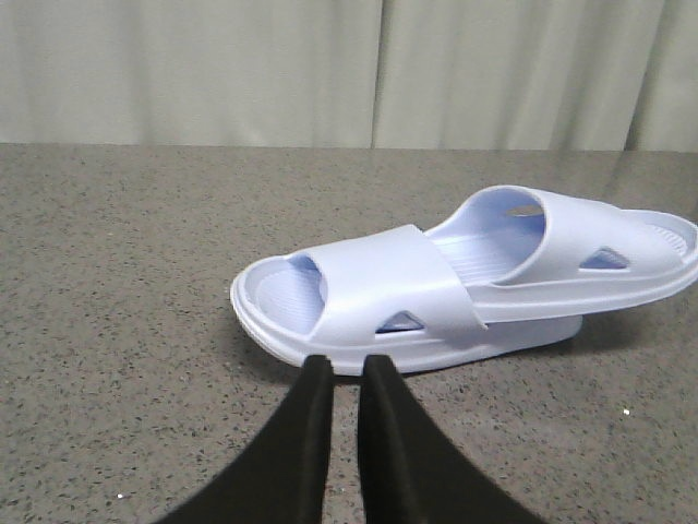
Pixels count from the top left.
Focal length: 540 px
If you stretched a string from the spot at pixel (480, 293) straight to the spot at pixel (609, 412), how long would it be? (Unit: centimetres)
10.3 cm
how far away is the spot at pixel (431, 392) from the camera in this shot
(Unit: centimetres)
30.6 cm
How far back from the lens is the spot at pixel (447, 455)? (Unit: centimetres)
7.7 cm
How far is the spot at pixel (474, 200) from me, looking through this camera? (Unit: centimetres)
37.1 cm
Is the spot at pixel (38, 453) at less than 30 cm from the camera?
Yes
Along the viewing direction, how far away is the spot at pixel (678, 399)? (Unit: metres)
0.328 m
